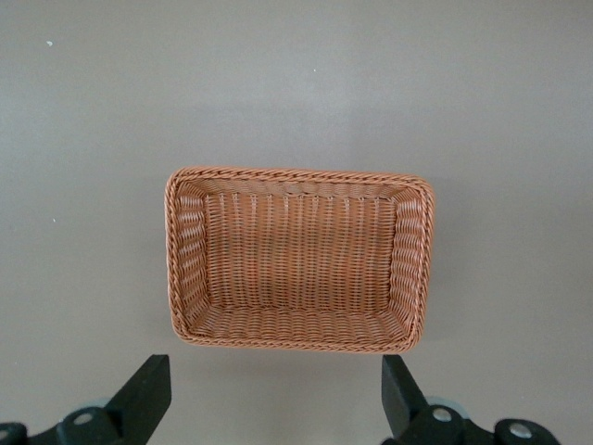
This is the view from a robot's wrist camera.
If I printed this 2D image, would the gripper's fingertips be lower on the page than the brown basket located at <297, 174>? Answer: yes
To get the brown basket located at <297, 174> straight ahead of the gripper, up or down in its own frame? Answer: up
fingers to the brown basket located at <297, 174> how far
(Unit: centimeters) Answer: 31.5
